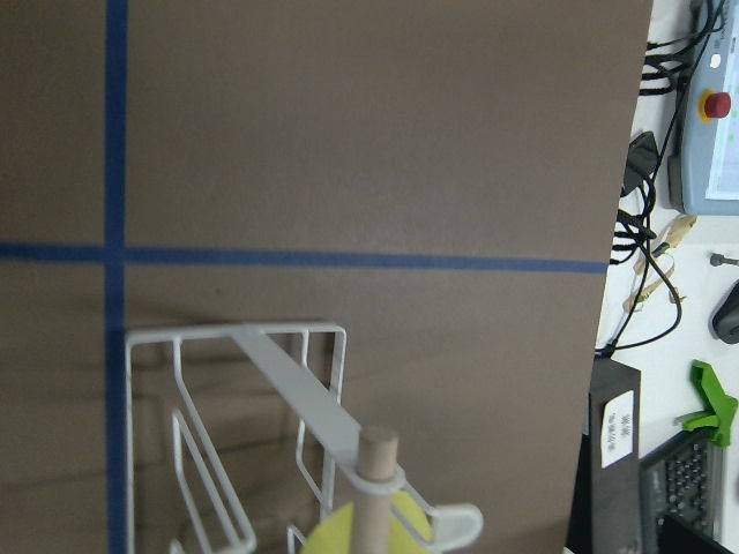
depth from camera for the spot at column 32, row 404
I need it in mm. Leave out the unit.
Answer: 284
What's the depth to the spot at column 566, row 44 in mm? Leave out the unit.
Answer: 405
If I'm looking through this camera, how far away is the spot at column 487, row 227 in mm? Leave out the unit.
Answer: 405
Say which is more distant from the camera: the spot at column 345, row 466 or the spot at column 633, row 498.
Answer: spot at column 633, row 498
How far from the camera would you say the spot at column 522, row 262 is in mm? Leave out the unit.
Answer: 429
Is it more than 600 mm from the camera to the spot at column 270, row 260? Reply YES or NO.
Answer: NO
